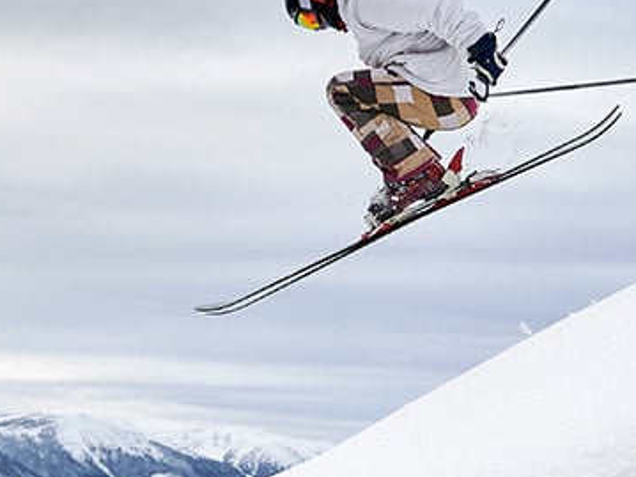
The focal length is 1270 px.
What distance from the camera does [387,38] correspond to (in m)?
10.8

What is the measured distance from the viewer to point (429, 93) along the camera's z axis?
35.8ft

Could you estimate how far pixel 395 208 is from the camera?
11.7 meters

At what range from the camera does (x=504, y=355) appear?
6.47m

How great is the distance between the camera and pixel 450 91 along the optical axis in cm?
1086

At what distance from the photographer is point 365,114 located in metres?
11.5

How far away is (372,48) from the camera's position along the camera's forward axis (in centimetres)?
1085

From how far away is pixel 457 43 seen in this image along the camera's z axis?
33.9 feet

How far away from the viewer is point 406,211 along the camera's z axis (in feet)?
38.3
